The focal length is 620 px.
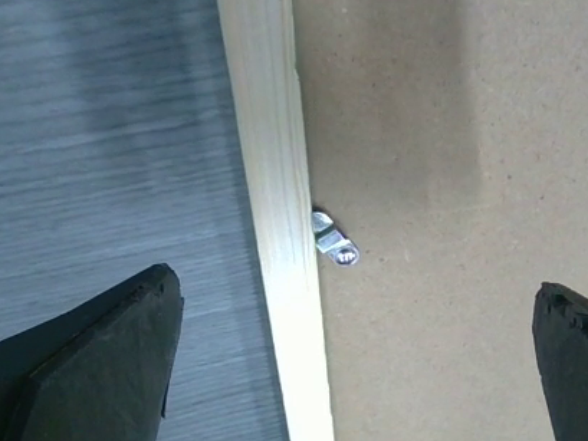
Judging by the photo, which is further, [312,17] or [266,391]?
[266,391]

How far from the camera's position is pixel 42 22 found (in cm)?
14.3

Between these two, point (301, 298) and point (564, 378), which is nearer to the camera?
point (564, 378)

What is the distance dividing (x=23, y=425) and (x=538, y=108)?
0.146 meters

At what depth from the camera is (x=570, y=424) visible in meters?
0.116

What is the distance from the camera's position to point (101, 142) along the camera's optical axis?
0.162 meters

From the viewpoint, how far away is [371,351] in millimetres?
215

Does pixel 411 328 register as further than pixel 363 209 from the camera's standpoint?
Yes

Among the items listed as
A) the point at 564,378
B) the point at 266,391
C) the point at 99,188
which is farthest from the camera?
the point at 266,391

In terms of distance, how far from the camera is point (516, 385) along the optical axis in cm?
23.8

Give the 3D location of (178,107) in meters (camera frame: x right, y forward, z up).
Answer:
(-0.028, 0.159, 0.028)

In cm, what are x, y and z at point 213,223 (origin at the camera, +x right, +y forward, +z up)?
(-2.2, 18.1, -0.1)

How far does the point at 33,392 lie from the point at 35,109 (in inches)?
3.47

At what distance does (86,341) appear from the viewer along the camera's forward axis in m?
0.103

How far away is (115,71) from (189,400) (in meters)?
0.122

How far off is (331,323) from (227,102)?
84 mm

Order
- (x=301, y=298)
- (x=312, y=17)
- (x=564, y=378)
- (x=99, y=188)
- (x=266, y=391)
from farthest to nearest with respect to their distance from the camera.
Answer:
1. (x=266, y=391)
2. (x=301, y=298)
3. (x=99, y=188)
4. (x=312, y=17)
5. (x=564, y=378)

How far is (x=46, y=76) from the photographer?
15.1 centimetres

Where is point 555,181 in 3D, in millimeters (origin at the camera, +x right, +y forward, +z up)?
(81, 183, 12)

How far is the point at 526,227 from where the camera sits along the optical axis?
191 mm

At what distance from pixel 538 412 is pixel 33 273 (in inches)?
7.87

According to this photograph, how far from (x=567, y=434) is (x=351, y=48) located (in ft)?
0.330

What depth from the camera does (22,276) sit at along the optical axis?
18.4 cm
